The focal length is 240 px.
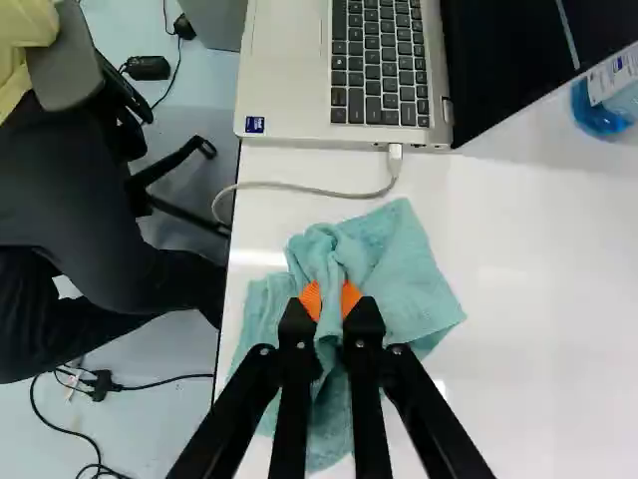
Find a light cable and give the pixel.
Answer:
(299, 187)

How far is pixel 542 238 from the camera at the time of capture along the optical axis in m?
0.245

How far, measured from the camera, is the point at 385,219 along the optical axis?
232 millimetres

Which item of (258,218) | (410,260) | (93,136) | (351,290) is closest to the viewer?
(351,290)

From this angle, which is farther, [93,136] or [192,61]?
[192,61]

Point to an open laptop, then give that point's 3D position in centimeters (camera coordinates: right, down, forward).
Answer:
[283, 70], at (-4.6, -18.6, 24.7)

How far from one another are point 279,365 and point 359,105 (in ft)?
0.812

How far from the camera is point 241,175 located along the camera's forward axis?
239 millimetres

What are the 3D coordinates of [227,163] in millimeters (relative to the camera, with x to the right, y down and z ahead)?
(-446, -381, 1059)

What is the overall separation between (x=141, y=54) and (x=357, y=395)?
1727 millimetres

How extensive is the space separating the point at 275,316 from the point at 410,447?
16.3cm

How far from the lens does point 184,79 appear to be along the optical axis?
1122 millimetres

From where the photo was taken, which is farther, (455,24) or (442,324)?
(455,24)

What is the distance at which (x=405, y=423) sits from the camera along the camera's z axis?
11.1 centimetres

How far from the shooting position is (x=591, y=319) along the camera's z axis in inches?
9.15

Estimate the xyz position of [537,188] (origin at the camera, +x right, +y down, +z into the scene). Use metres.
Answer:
(0.227, -0.066, 0.254)

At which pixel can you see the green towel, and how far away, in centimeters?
(405, 264), 20.1 centimeters

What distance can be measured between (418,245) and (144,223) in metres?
1.195

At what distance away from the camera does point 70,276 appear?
0.396 metres

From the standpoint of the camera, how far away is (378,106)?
0.245m
